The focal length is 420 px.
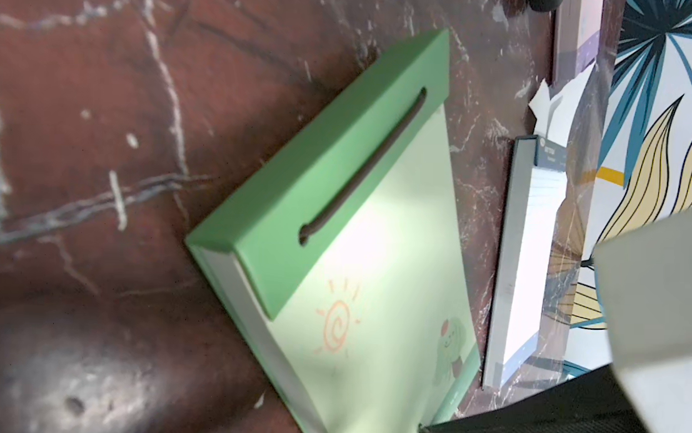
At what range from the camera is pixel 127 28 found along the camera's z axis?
0.239ft

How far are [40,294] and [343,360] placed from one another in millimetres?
73

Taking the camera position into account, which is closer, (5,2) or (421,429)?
(5,2)

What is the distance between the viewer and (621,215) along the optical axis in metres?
0.631

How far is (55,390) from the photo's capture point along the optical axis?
2.53 inches

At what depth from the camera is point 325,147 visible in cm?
9.7

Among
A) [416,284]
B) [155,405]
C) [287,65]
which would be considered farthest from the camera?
[416,284]

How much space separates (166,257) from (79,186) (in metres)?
0.019

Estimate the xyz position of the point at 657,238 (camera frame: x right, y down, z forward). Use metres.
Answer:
(0.053, 0.004, 0.075)

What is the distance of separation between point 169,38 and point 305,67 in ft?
0.123

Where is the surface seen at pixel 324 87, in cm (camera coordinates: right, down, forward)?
(-0.6, -3.1, 11.6)

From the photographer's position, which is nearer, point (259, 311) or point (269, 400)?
point (259, 311)

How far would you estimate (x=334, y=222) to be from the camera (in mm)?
99

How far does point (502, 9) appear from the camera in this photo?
222 millimetres

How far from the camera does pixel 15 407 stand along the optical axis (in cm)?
6.0

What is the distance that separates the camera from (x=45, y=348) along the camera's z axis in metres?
0.063

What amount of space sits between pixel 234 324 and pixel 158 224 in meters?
0.029

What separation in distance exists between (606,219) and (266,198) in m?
0.681

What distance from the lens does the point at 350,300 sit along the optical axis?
0.112 metres

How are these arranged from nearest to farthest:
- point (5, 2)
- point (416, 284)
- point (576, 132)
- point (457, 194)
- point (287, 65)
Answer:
1. point (5, 2)
2. point (287, 65)
3. point (416, 284)
4. point (457, 194)
5. point (576, 132)

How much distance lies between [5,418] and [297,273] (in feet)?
0.182

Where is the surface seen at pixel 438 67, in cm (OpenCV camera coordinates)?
(2.7, -4.0, 13.4)

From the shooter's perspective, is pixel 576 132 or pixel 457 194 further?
pixel 576 132
